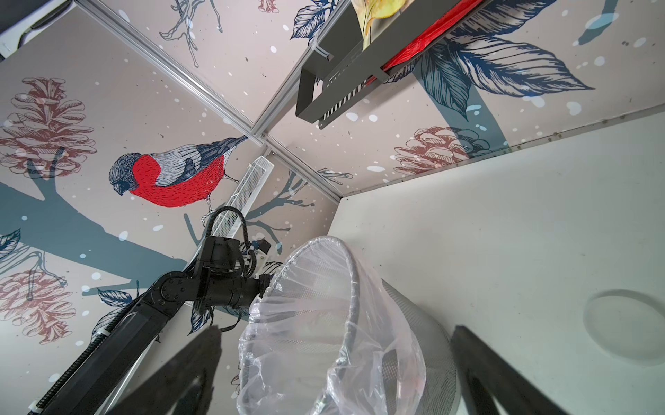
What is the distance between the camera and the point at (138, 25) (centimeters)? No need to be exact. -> 66 centimeters
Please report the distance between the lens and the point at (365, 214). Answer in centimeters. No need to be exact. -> 79 centimeters
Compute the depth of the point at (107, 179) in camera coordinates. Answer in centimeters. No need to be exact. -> 63 centimeters
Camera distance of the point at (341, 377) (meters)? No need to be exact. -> 0.21 meters
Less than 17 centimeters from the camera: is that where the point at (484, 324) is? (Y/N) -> N
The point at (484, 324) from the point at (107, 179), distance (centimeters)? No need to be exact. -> 92 centimeters
